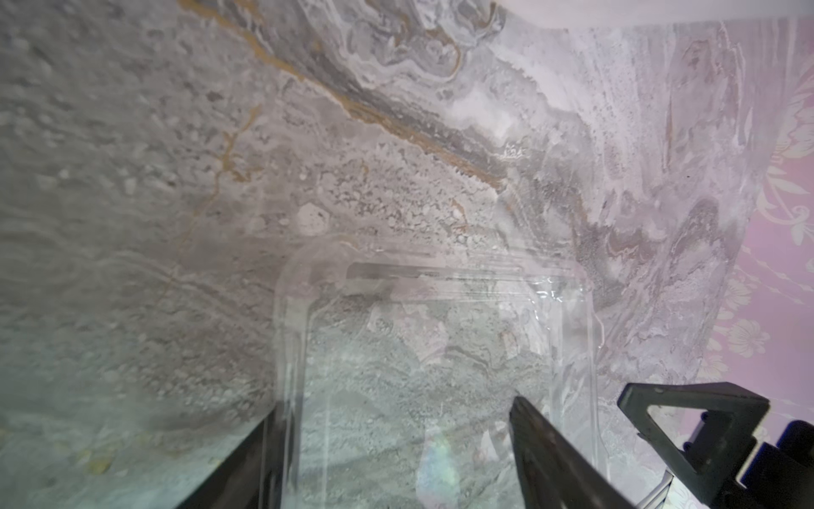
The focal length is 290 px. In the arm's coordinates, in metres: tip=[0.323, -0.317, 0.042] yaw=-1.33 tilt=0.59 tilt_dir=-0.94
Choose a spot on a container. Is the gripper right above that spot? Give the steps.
Container: at (416, 334)
Where the gripper would land: (369, 366)
Error right in the image ≈ 0.022 m
Error up in the image ≈ 0.007 m
Image right, in the arm's axes = (cos(yaw), sin(yaw)) = (cos(-1.33), sin(-1.33)) = (0.238, -0.971)
Image up, in the arm's axes = (-sin(yaw), cos(yaw)) = (0.971, 0.238)
Move = error right × image right + error up × image up = 0.022 × (0.238, -0.971) + 0.007 × (0.971, 0.238) = (0.012, -0.020) m
New position = tip + move = (0.323, -0.317) + (0.012, -0.020) = (0.335, -0.337) m
Length of the move = √(0.012² + (-0.020)²) = 0.023 m
Lined up (within 0.02 m)? 0.023 ≥ 0.02, so no
